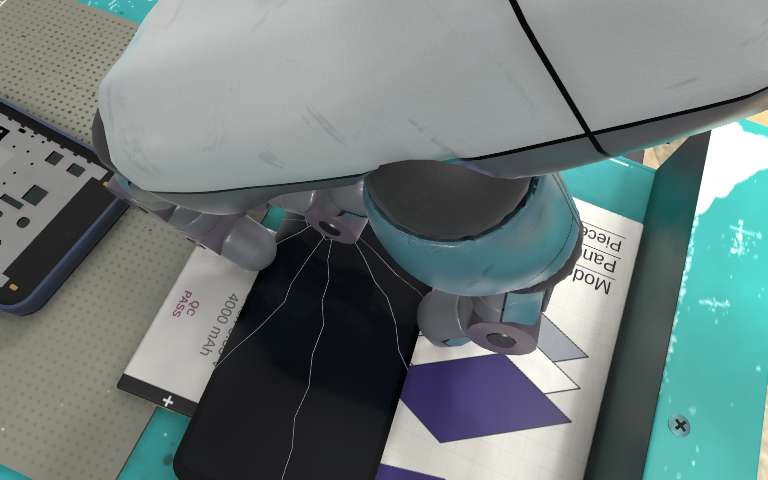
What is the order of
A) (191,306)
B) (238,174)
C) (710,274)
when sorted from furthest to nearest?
(191,306)
(710,274)
(238,174)

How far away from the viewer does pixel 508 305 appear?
15.5 cm

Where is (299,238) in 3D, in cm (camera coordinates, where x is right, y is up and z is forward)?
(-3.6, 0.1, 22.5)

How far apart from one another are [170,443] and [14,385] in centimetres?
6.4

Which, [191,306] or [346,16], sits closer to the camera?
[346,16]

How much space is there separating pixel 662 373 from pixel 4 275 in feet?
0.805

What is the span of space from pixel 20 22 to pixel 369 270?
22.6 cm

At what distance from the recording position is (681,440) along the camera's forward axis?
16.3cm

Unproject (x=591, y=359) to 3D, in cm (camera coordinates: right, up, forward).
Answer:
(8.2, -4.7, 21.1)

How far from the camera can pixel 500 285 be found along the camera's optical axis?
109mm

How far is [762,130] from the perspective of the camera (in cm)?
21.6

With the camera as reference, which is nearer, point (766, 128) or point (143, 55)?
point (143, 55)

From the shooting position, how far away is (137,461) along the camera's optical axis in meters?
0.193

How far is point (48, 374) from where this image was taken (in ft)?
0.663

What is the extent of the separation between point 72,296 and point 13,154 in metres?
0.073

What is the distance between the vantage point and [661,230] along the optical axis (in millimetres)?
223

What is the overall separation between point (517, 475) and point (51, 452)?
0.168m

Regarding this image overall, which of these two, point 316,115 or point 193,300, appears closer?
point 316,115

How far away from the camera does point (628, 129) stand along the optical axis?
0.067 meters

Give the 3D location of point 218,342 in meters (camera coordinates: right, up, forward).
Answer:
(-0.065, -0.040, 0.207)

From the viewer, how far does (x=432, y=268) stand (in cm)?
9.7

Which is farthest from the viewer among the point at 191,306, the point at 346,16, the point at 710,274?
the point at 191,306

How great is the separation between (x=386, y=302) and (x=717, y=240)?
12.5 centimetres
